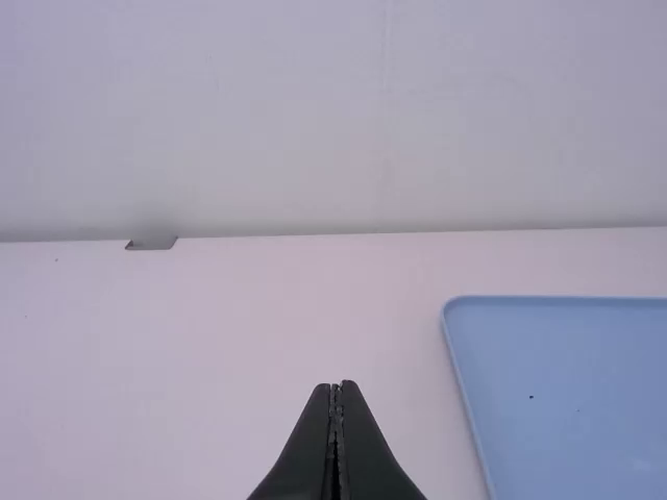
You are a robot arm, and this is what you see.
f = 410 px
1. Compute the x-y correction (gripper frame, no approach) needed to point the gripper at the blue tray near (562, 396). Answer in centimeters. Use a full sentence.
To center the blue tray near (562, 396) on the tool axis, the gripper moves 18 cm right and 17 cm down.
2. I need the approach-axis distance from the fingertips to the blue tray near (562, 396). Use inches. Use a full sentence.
To be level with the blue tray near (562, 396), the gripper must still advance 7 in.
